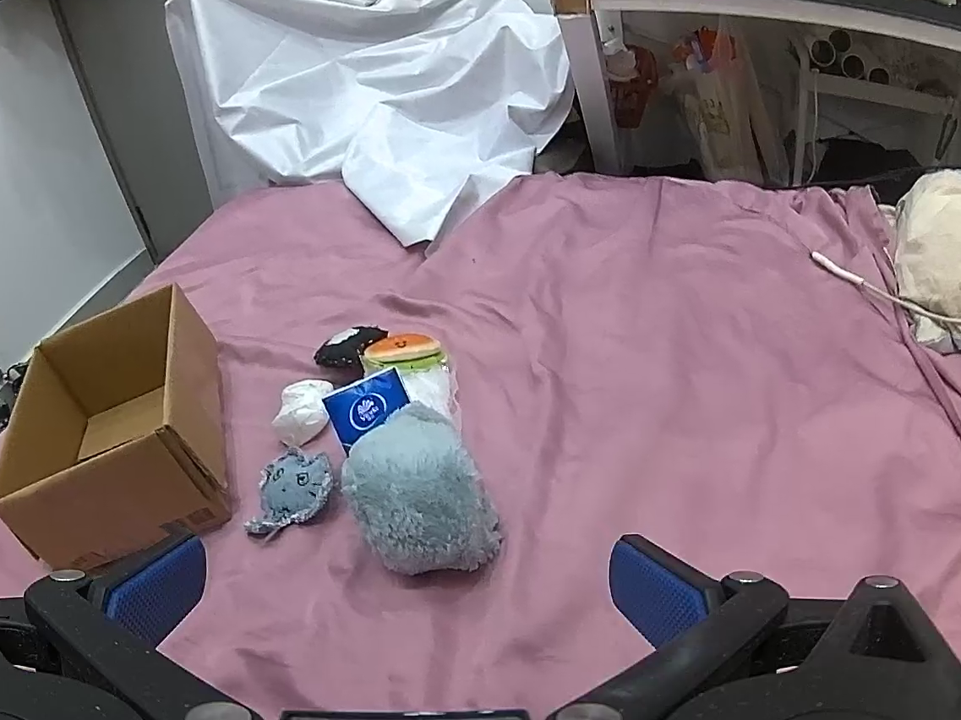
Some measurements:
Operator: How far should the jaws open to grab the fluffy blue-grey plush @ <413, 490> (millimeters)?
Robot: 67 mm
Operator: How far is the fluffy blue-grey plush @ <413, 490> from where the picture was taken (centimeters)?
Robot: 30.9 cm
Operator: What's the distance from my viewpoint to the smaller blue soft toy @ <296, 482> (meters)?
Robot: 0.396 m
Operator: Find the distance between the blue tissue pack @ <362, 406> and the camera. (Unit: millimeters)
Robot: 391 mm
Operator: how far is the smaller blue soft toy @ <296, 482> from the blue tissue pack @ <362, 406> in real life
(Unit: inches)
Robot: 2.6 in
